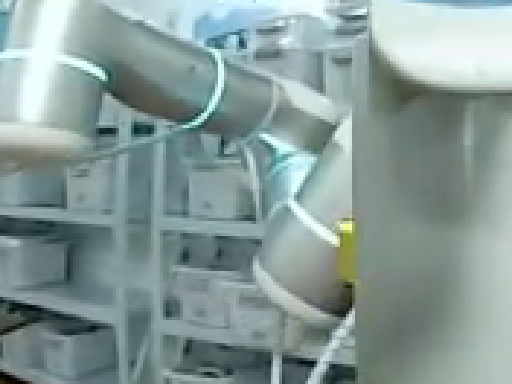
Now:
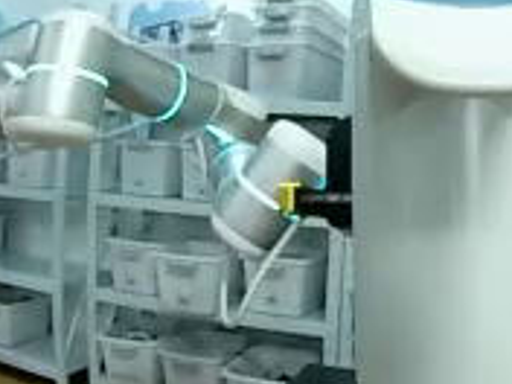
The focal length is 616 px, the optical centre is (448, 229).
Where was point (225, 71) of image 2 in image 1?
[297, 77]
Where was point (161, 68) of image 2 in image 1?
[188, 55]
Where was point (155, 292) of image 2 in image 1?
[226, 324]
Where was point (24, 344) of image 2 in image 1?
[89, 378]
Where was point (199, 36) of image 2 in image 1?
[267, 41]
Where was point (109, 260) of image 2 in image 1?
[176, 289]
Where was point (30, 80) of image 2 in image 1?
out of view
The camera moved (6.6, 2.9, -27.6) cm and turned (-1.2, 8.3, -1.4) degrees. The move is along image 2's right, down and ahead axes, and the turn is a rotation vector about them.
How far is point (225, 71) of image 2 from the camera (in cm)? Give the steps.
Match in image 1: (297, 77)
Lens distortion: too large to triangulate
Depth: about 227.6 cm
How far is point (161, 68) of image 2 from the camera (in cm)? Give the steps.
Match in image 1: (188, 55)
Lens distortion: too large to triangulate
Depth: about 85.1 cm
